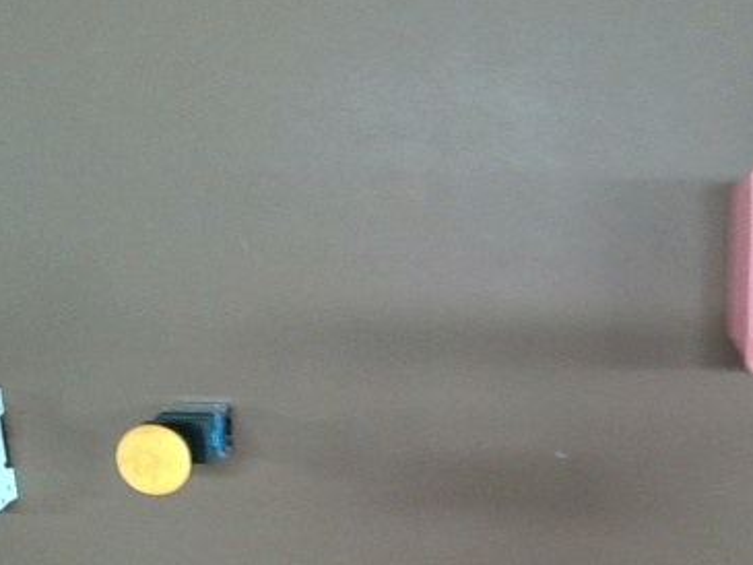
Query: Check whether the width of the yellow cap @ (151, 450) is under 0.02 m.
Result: no
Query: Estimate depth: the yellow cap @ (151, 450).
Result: It's 0.424 m away.
